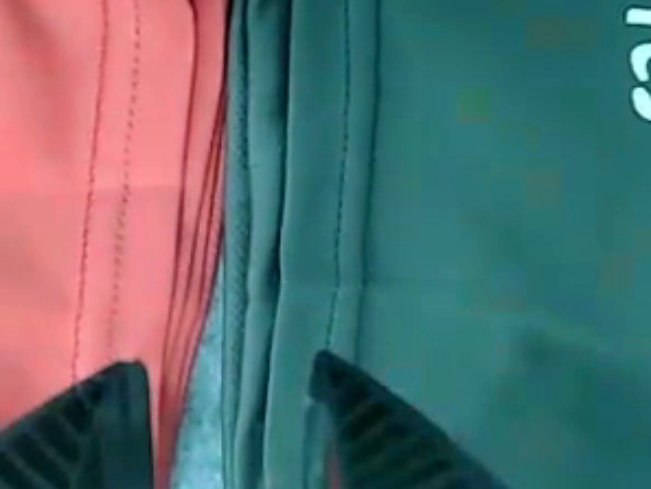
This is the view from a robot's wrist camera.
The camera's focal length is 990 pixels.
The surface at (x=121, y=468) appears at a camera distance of 12 cm.
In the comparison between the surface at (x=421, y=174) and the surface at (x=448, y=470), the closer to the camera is the surface at (x=448, y=470).
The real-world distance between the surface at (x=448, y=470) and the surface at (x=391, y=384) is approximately 9 cm.
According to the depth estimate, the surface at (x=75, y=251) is 18 cm from the camera.
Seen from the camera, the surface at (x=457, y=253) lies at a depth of 19 cm.
